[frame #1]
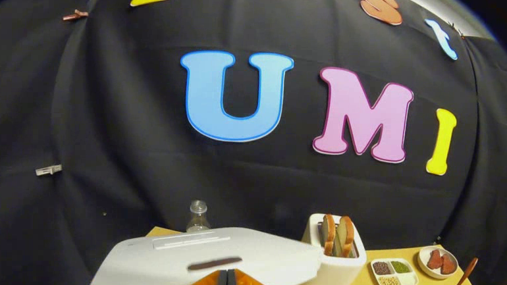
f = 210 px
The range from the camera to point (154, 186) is 57.7cm.
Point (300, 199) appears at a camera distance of 60.0cm.
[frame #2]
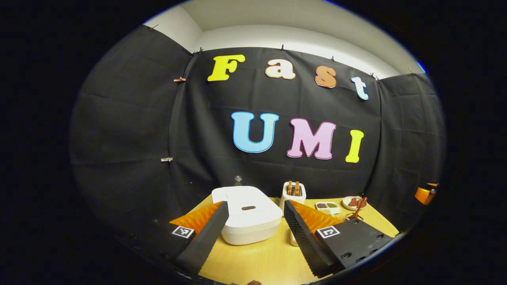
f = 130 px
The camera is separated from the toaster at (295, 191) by 58.5cm.
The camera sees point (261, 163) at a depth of 84.6cm.
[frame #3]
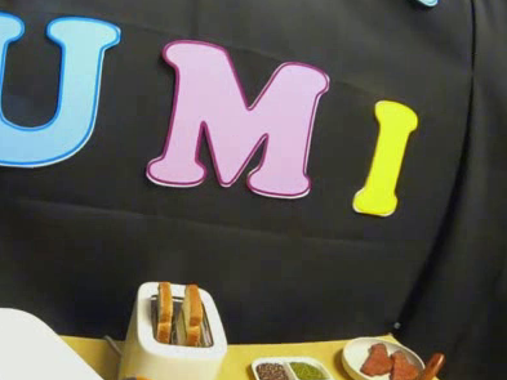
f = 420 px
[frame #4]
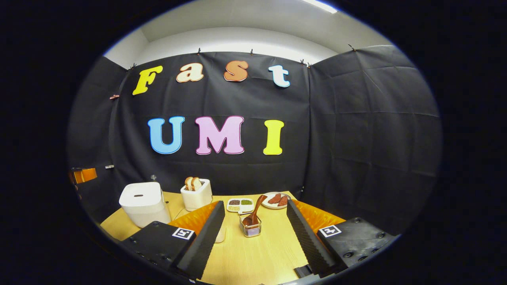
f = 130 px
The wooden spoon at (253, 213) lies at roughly 46.6cm from the camera.
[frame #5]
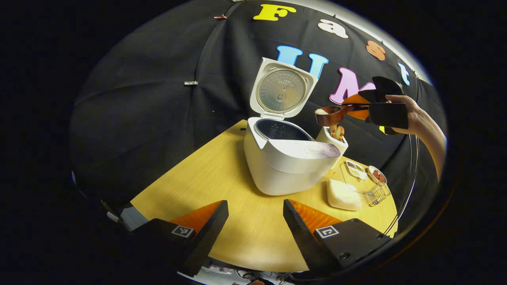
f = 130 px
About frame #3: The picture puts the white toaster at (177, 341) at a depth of 52.4cm.
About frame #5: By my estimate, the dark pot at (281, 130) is 51.3cm from the camera.
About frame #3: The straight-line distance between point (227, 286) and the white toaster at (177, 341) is 29.9cm.
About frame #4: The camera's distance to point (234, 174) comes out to 94.6cm.
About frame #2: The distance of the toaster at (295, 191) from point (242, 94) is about 79.2cm.
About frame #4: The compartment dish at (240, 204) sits 70.1cm from the camera.
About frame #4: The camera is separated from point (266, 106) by 98.3cm.
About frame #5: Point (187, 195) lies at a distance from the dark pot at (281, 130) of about 43.4cm.
